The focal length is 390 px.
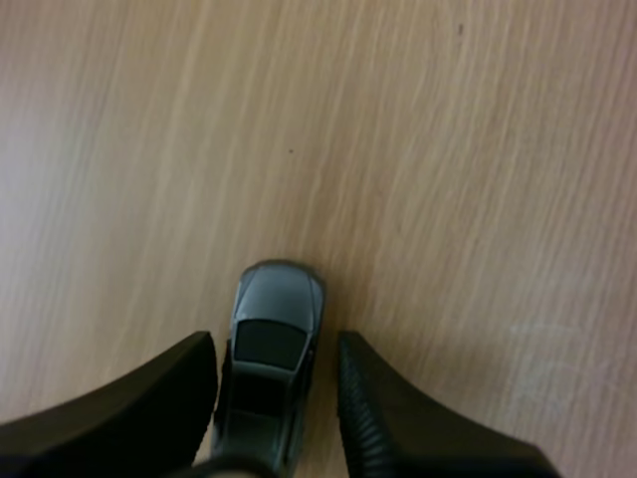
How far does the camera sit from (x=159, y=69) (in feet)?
0.38

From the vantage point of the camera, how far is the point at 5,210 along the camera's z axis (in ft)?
0.41

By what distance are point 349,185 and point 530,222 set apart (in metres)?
0.05

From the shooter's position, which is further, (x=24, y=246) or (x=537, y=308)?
(x=24, y=246)

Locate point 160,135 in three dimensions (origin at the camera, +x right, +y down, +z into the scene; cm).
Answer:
(-4.8, -3.2, 11.6)

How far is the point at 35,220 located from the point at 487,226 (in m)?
0.14

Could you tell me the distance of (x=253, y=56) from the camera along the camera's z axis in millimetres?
110

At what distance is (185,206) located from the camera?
11.6 centimetres

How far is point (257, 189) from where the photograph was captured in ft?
0.37

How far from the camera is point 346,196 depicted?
110 mm

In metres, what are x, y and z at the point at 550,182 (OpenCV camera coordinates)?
(0.061, -0.016, 0.102)

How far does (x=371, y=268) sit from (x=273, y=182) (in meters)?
0.04

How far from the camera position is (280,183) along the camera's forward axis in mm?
112

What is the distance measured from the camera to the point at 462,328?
108mm

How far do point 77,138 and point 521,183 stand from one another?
13.2cm

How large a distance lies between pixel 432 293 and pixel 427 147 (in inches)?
1.59

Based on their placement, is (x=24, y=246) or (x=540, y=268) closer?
(x=540, y=268)

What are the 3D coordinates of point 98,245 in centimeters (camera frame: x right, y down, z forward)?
(-7.1, 0.1, 12.2)

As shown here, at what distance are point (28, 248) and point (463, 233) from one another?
0.14 m

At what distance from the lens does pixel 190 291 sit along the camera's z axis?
118 mm

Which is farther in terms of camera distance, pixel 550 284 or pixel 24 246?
pixel 24 246
